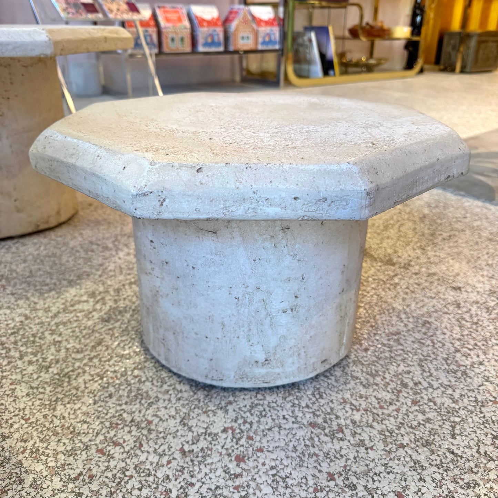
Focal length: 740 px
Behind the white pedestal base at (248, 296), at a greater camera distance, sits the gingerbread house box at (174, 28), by 2.32 m.
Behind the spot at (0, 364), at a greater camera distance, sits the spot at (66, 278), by 0.31 m.
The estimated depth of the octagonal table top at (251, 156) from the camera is 1.09 m.
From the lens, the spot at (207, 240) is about 1.20 m away.
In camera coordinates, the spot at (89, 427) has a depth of 1.23 m.
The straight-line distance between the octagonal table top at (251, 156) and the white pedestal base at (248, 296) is 0.26 m.
